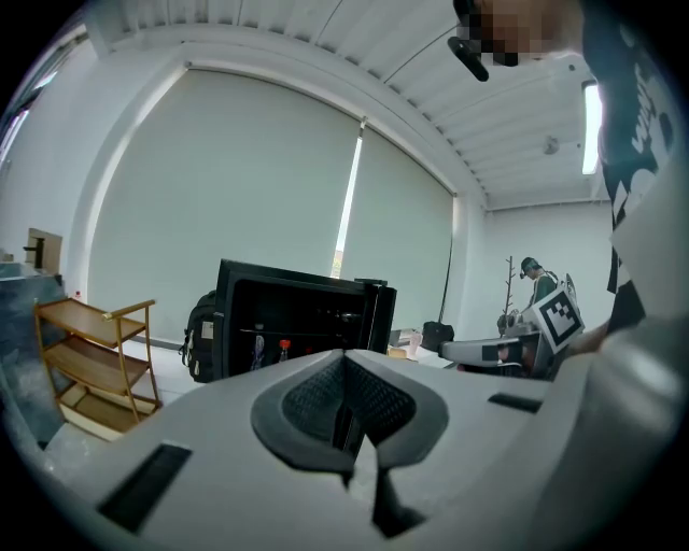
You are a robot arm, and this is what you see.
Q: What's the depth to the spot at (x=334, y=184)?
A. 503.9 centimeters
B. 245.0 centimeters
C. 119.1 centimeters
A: C
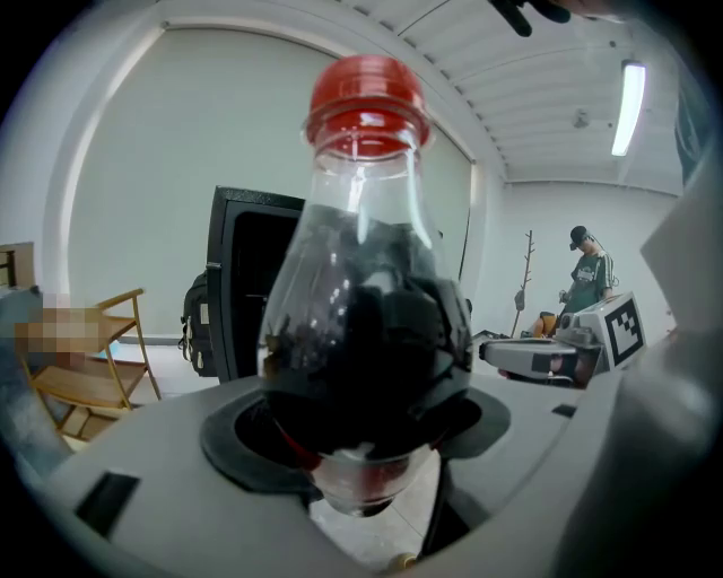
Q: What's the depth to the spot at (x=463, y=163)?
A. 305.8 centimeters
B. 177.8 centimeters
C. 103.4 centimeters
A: B
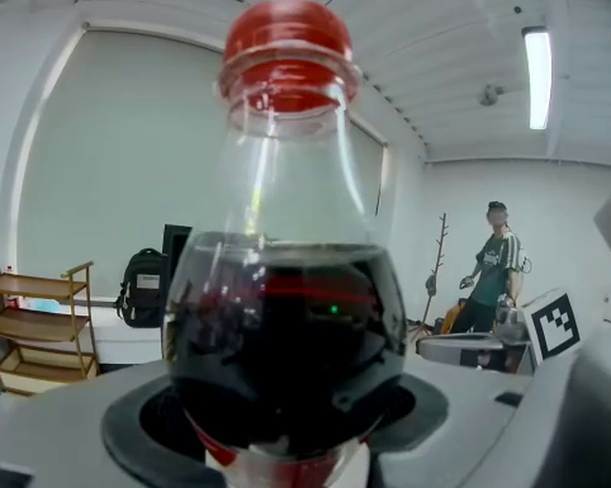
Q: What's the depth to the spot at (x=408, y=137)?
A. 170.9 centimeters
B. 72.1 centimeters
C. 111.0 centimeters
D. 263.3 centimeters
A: D
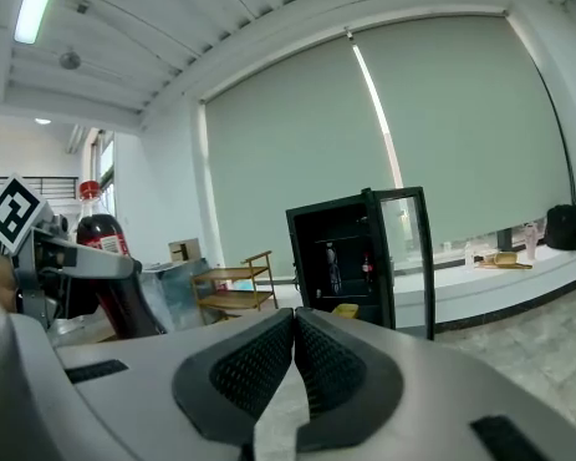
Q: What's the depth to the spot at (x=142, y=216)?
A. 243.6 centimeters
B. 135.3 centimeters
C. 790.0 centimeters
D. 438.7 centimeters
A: A
